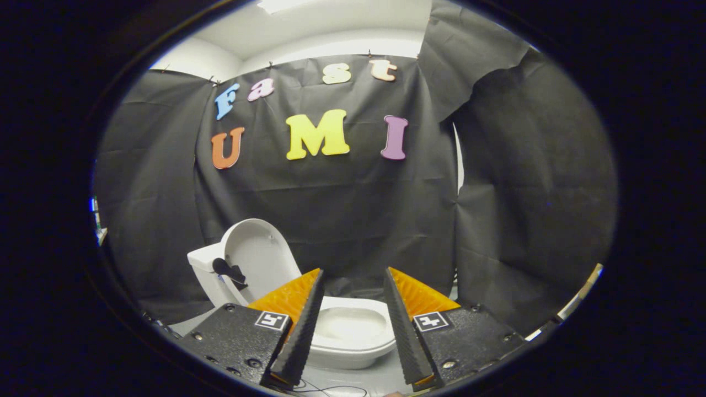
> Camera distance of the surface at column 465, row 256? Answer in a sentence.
Seen from the camera, the surface at column 465, row 256 lies at a depth of 48.2 cm.
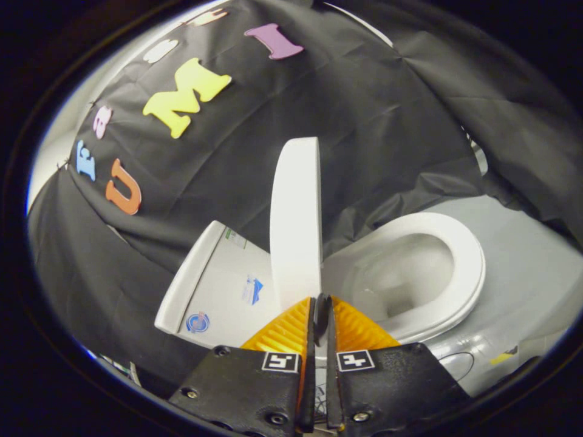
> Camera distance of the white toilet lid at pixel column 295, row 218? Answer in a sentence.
Seen from the camera, the white toilet lid at pixel column 295, row 218 lies at a depth of 13.5 cm.
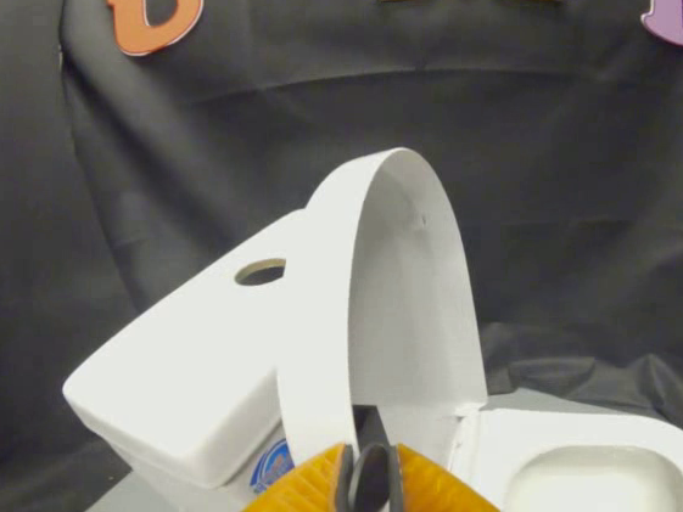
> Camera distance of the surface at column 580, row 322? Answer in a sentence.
Seen from the camera, the surface at column 580, row 322 lies at a depth of 53.1 cm.
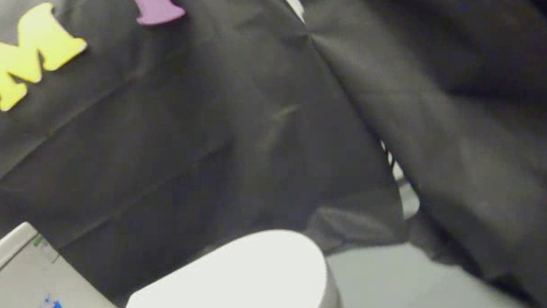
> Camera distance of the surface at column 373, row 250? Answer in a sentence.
Seen from the camera, the surface at column 373, row 250 lies at a depth of 91.9 cm.
